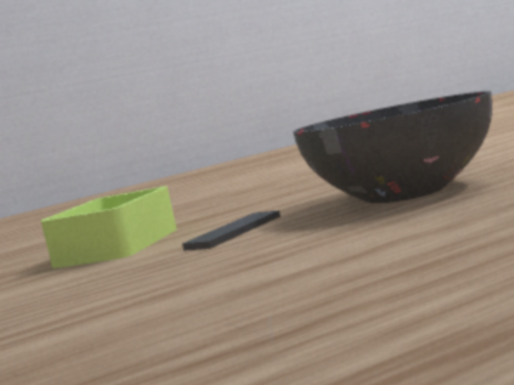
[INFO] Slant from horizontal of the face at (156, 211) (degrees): 90
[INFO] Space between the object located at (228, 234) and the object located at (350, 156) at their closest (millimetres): 30
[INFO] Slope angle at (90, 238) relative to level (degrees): 90
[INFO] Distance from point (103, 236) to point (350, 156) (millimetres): 139
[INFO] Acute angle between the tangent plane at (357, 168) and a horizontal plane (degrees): 58
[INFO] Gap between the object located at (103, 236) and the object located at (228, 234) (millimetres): 36
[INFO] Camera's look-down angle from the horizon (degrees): 7
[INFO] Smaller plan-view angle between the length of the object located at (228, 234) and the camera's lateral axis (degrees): 56
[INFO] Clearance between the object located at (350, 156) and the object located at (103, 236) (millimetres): 88
